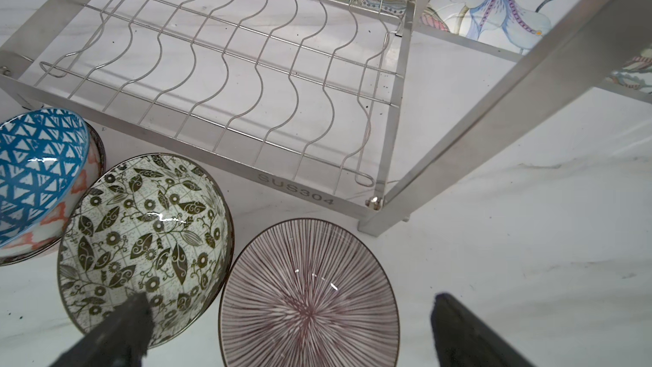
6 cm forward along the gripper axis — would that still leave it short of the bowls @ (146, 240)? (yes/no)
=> Yes.
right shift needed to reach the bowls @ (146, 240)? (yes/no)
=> No.
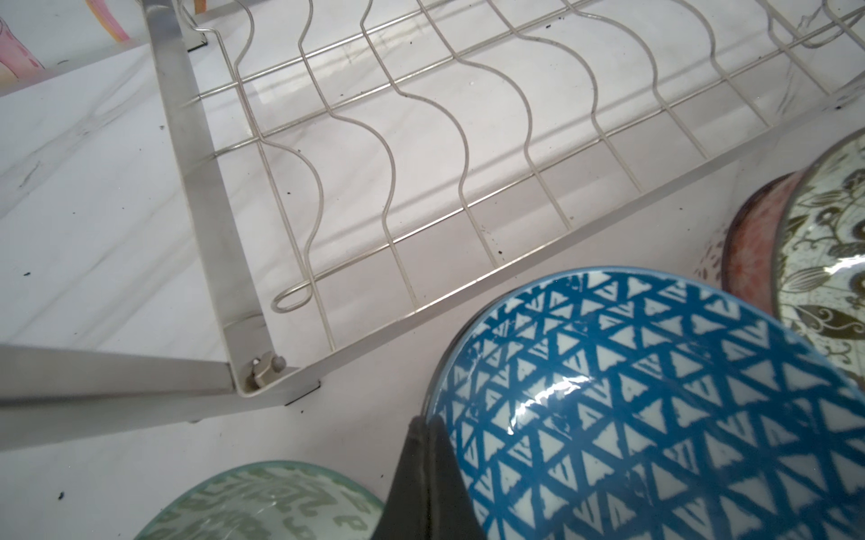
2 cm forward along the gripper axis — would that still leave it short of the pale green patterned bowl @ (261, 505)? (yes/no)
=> No.
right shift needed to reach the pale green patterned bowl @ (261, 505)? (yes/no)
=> No.
